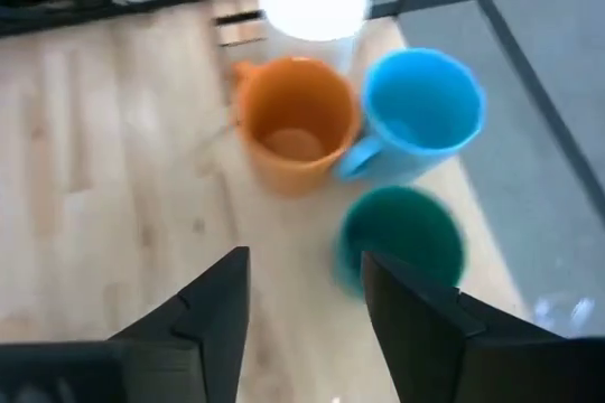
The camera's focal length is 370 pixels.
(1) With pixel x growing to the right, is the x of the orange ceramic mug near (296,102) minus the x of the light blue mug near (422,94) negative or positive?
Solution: negative
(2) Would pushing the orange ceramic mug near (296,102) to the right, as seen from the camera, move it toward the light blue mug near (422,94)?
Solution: yes
